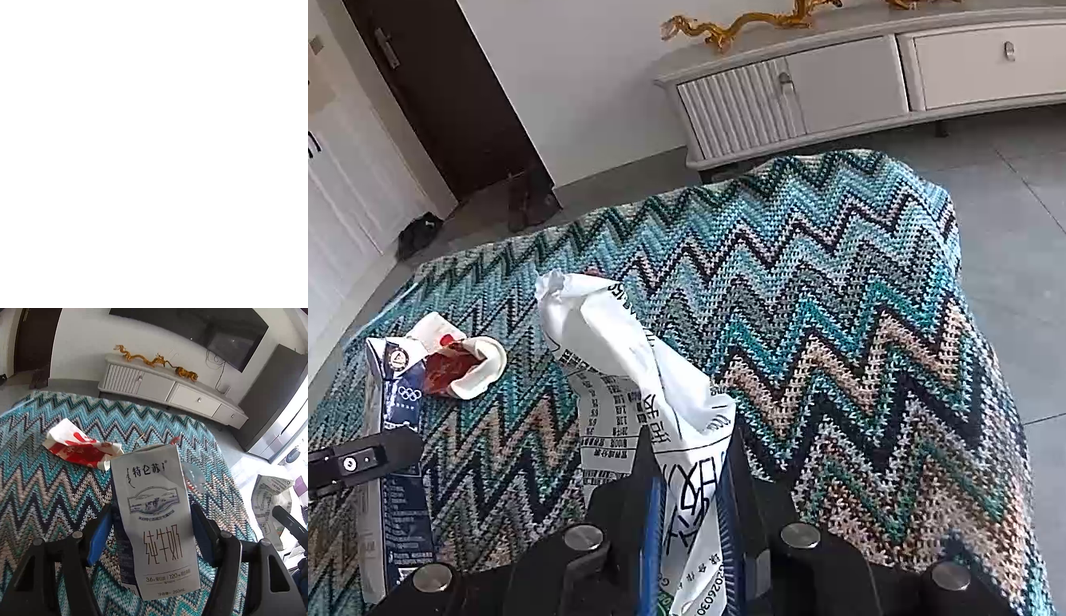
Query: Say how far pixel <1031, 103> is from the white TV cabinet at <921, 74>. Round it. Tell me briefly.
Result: Around 36 cm, point to point.
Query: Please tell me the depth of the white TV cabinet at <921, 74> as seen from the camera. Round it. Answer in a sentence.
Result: Its depth is about 107 cm.
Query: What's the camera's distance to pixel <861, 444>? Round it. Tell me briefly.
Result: Looks like 21 cm.
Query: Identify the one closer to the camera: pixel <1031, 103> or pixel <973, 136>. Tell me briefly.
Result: Should be pixel <1031, 103>.
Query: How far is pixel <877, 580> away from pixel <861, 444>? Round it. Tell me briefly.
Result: Somewhere around 14 cm.
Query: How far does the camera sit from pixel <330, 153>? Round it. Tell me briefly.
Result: Roughly 184 cm from the viewpoint.
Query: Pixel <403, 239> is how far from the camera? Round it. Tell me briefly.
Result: Somewhere near 225 cm.
